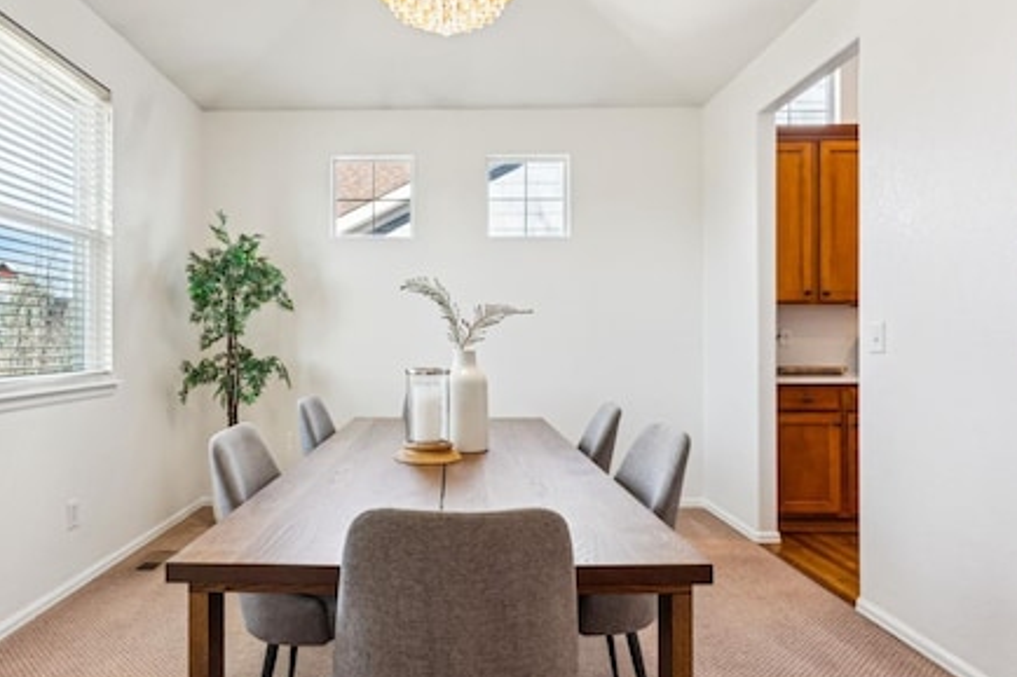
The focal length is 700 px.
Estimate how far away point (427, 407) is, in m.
2.215
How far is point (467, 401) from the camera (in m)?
2.320
